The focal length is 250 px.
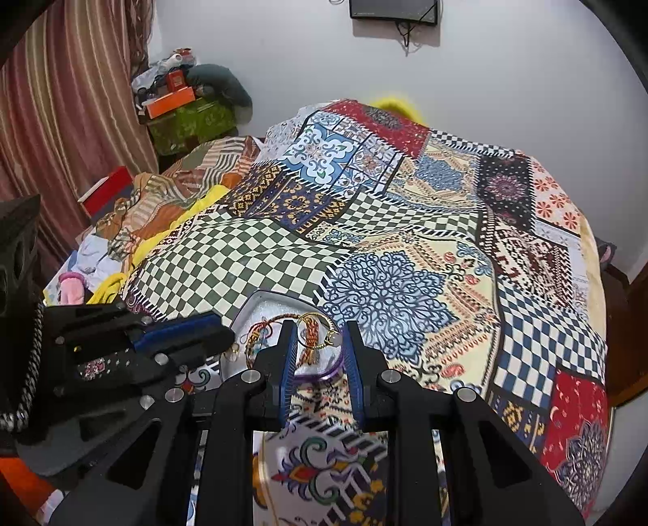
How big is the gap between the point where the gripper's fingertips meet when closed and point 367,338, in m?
0.094

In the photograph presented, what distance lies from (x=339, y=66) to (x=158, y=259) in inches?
49.77

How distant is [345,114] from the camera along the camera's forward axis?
1.594 ft

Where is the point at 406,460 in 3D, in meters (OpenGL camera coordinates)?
(0.022, -0.047, -0.044)

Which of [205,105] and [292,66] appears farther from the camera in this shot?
[205,105]

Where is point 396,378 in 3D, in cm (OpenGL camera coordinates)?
(2.7, -3.8, -7.6)

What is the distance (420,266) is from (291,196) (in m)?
0.249

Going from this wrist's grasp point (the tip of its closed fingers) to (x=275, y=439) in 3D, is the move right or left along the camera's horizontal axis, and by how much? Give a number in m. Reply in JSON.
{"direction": "left", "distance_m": 0.029}

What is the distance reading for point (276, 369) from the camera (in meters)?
0.086

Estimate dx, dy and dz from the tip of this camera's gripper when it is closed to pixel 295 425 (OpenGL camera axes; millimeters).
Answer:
(-16, -77, -25)

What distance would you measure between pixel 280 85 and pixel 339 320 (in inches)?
58.20

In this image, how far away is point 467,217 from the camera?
29.9 cm

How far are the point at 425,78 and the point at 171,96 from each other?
4.283 feet

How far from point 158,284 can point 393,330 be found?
283mm

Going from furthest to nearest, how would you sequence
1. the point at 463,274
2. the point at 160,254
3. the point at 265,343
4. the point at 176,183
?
the point at 176,183, the point at 160,254, the point at 463,274, the point at 265,343

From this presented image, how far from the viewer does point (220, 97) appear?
121.3 centimetres

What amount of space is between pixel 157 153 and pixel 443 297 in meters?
1.877

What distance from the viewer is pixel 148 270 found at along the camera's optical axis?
0.296 meters

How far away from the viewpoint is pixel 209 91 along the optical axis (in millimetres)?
1101

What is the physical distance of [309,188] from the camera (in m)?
0.416

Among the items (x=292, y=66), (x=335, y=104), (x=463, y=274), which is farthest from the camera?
(x=292, y=66)

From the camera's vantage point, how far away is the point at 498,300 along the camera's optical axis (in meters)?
0.196

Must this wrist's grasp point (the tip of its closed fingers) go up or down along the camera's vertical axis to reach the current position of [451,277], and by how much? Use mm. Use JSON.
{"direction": "up", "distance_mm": 26}

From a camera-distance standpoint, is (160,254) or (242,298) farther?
(160,254)

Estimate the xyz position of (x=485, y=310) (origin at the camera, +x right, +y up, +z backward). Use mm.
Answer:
(148, -38, -180)

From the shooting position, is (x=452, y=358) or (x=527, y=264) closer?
(x=452, y=358)

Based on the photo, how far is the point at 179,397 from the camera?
0.209 feet
